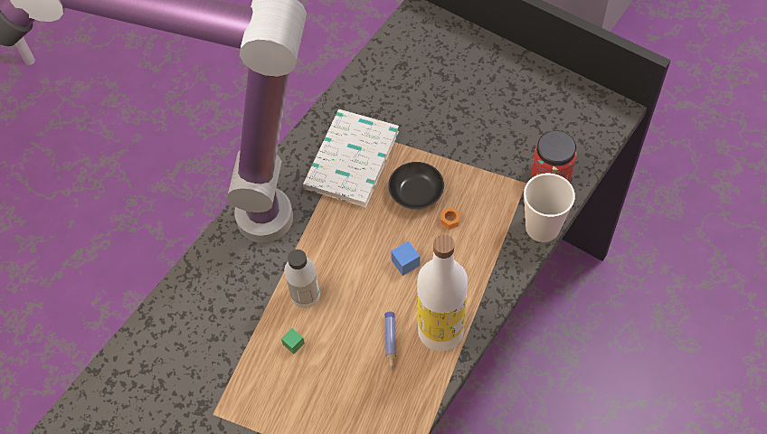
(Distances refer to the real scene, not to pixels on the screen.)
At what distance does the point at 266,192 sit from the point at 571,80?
0.660 meters

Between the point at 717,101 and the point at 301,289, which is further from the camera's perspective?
the point at 717,101

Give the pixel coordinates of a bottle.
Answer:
[441,297]

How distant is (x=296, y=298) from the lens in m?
1.709

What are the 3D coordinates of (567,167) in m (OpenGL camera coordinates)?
(0.319, 0.085, -1.770)

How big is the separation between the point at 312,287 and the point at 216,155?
104.4 centimetres

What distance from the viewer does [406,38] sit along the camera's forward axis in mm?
2024

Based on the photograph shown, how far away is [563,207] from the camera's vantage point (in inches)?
69.05

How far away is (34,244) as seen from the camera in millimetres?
2524

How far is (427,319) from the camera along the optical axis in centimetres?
159.7

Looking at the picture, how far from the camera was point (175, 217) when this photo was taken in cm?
254.9

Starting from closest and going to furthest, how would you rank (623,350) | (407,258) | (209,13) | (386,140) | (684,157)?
1. (209,13)
2. (407,258)
3. (386,140)
4. (623,350)
5. (684,157)

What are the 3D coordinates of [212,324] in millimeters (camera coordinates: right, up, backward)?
(-290, -181, -1726)

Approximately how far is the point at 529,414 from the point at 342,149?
0.791 meters

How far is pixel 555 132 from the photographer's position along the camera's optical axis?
1782mm

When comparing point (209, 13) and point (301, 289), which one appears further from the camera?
point (301, 289)

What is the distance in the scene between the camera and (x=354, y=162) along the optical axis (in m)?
1.857

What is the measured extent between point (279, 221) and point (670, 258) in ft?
3.594
